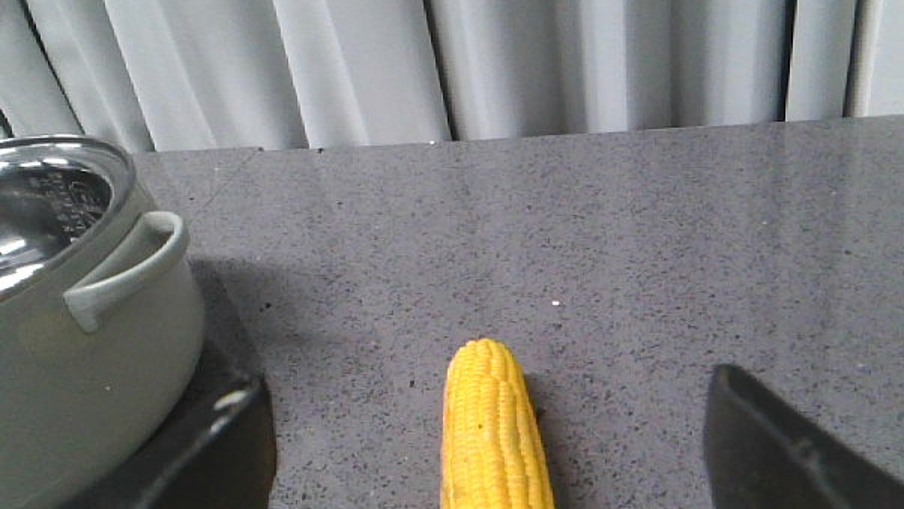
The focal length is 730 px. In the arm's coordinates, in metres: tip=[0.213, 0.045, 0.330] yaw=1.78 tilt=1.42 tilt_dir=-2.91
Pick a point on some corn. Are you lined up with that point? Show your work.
Corn: at (496, 476)
Spot straight below the gripper: below the image
Gap right in the image ≈ -0.023 m
Gap up in the image ≈ 0.131 m
Image right, in the arm's axes = (cos(yaw), sin(yaw)) = (cos(1.78), sin(1.78)) = (-0.208, 0.978)
Image up, in the arm's axes = (-sin(yaw), cos(yaw)) = (-0.978, -0.208)
Move = gap right · image right + gap up · image up = -0.023 · (-0.208, 0.978) + 0.131 · (-0.978, -0.208) = (-0.123, -0.050) m
Goal = tip + move = (0.213, 0.045) + (-0.123, -0.050) = (0.090, -0.005) m
Length of the move = √((-0.123)² + (-0.050)²) = 0.133 m
Lined up (within 0.02 m)? 0.133 ≥ 0.02, so no
